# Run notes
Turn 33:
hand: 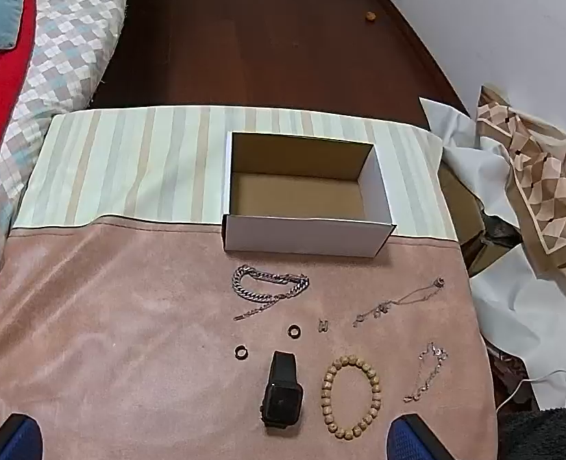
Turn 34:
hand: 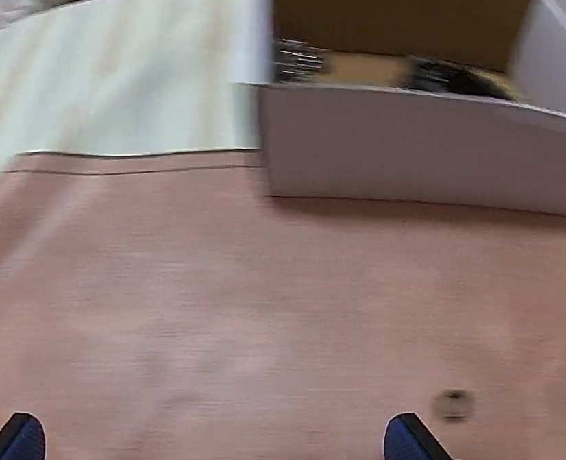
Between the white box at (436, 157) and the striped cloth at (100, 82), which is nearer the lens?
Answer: the white box
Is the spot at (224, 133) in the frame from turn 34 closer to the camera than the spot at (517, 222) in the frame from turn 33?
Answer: yes
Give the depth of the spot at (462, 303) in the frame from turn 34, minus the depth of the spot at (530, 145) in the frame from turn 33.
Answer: -77.4 centimetres
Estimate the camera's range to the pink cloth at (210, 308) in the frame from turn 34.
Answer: around 17.5 centimetres
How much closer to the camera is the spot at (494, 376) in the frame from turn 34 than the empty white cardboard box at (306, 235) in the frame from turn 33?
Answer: 29.1 centimetres
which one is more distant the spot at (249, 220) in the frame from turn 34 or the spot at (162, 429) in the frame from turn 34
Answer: the spot at (249, 220) in the frame from turn 34
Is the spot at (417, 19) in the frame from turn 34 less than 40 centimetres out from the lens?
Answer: yes
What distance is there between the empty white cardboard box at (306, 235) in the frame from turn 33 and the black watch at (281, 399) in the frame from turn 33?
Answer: around 17.9 centimetres
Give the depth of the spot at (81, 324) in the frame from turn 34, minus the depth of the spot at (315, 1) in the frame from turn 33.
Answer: -162.7 centimetres
